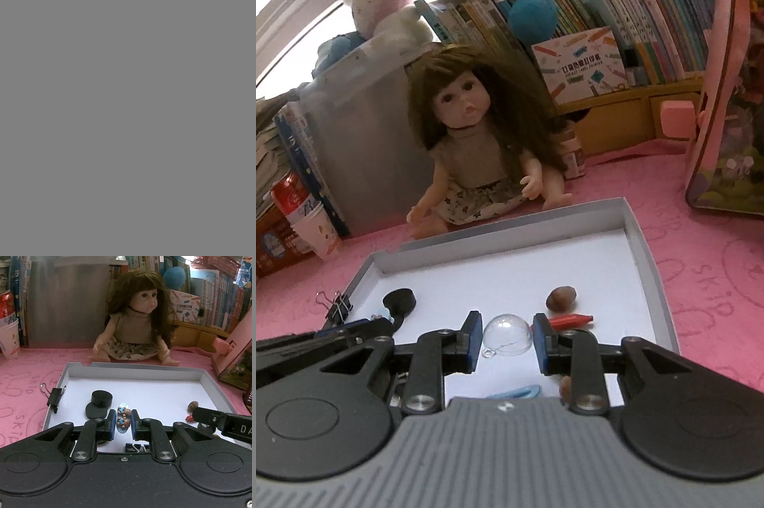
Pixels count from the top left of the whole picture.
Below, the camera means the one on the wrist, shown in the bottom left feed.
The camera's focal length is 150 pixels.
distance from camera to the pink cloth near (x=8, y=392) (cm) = 21.6
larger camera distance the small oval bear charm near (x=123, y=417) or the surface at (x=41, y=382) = surface at (x=41, y=382)
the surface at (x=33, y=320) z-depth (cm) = 32.2
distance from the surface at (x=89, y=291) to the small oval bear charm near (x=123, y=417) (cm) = 34.4
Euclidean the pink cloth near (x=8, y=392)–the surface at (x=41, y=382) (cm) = 7.6
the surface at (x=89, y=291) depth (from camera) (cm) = 32.4
